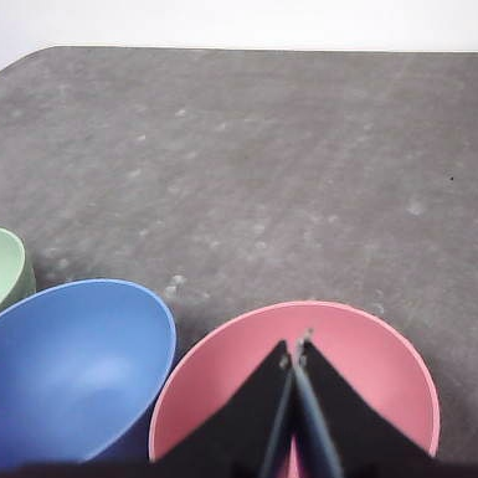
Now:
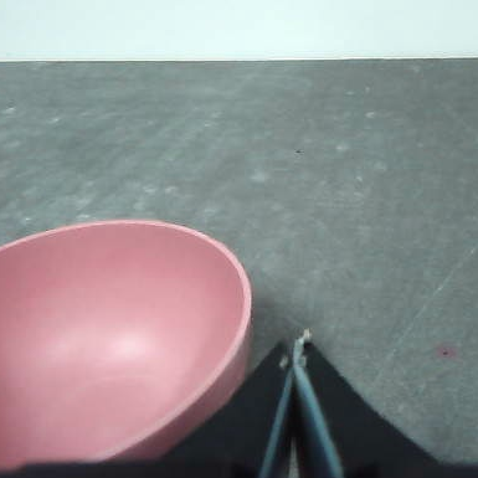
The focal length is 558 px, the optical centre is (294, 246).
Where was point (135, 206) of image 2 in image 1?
[305, 236]
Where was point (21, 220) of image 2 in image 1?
[211, 244]
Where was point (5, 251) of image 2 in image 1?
[232, 324]
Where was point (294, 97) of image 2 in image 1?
[446, 105]
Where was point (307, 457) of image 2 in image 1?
on the gripper
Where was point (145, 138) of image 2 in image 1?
[305, 153]
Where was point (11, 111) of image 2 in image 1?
[182, 113]
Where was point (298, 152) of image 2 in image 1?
[452, 179]
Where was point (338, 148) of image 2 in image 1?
out of view
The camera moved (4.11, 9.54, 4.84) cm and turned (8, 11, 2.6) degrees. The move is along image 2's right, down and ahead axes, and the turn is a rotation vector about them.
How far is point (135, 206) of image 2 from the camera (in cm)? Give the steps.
In image 1: (305, 236)
Lens distortion: small
Corrected for the turn = (305, 236) rotated by (-8, -11, -2.6) degrees = (198, 317)
Parallax in y = 317 - 206 = 111 px
Pixels from centre = 317 - 246 = 71 px
Depth = (focal length * move down - pixels from centre * move ahead) / parallax = (558 * 9.54 - 71 * 4.84) / 111 = (5323.32 - 343.64) / 111 = 4979.68 / 111 = 44.9 cm
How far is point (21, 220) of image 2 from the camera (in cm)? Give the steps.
In image 1: (211, 244)
Lens distortion: small
Corrected for the turn = (211, 244) rotated by (-8, -11, -2.6) degrees = (97, 331)
Parallax in y = 331 - 220 = 111 px
Pixels from centre = 331 - 246 = 85 px
Depth = (focal length * move down - pixels from centre * move ahead) / parallax = (558 * 9.54 - 85 * 4.84) / 111 = (5323.32 - 411.4) / 111 = 4911.92 / 111 = 44.3 cm
